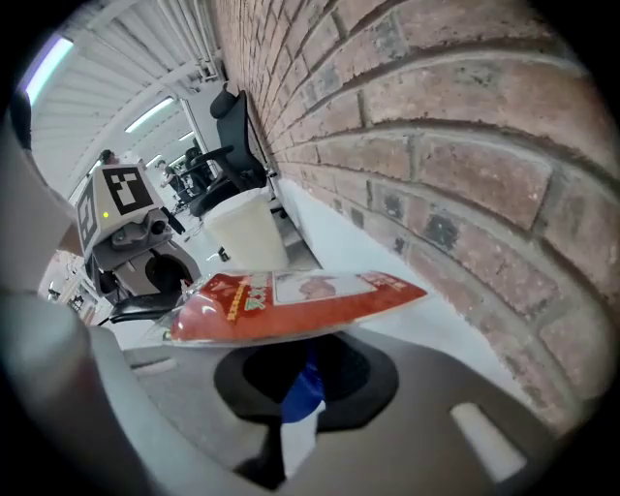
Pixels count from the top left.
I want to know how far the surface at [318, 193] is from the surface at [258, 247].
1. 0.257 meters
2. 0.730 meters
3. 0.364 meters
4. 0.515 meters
3. 0.364 meters
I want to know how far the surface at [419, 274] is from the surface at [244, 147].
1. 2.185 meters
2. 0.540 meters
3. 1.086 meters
3. 1.086 meters
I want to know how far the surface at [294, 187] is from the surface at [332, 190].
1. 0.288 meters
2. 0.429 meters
2. 0.429 meters
